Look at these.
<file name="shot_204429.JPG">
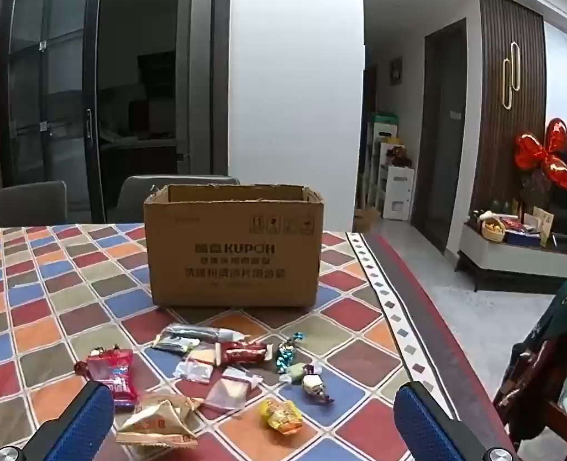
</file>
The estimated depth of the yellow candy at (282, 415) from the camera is 268 mm.
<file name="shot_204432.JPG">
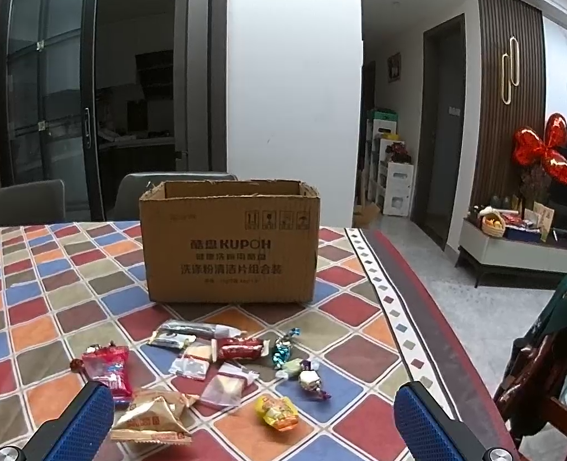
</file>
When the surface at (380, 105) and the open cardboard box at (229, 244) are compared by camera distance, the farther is the surface at (380, 105).
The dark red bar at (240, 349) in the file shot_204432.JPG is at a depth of 349 mm.
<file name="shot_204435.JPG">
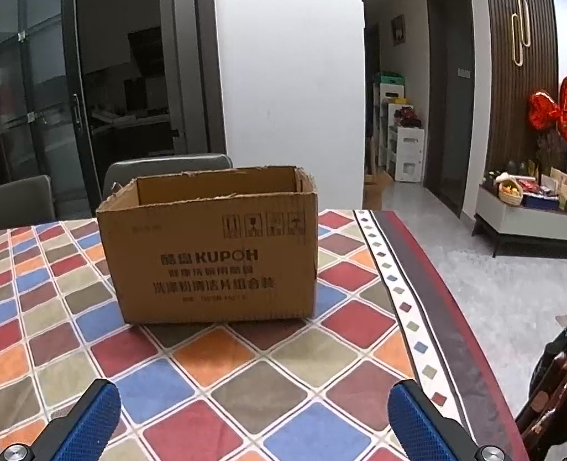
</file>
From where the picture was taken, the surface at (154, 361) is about 327 mm away.
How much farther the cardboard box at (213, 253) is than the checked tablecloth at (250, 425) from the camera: 86 mm.
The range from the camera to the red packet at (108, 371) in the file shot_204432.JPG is 289 mm.
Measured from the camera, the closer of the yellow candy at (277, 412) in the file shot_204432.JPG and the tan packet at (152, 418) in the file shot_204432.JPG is the tan packet.
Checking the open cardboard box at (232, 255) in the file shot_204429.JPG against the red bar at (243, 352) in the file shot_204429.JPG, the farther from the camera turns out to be the open cardboard box.
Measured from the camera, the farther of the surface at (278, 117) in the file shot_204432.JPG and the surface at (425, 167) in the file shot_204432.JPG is the surface at (425, 167) in the file shot_204432.JPG.
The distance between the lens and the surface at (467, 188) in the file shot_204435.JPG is 2467 mm.
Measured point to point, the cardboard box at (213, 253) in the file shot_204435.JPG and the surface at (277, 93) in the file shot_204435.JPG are 1160 mm apart.
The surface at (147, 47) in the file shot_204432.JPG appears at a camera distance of 3179 mm.
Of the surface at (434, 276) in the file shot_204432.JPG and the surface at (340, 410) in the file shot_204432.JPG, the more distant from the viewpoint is the surface at (434, 276) in the file shot_204432.JPG.
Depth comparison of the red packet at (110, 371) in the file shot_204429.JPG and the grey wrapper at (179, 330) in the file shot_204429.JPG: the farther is the grey wrapper.
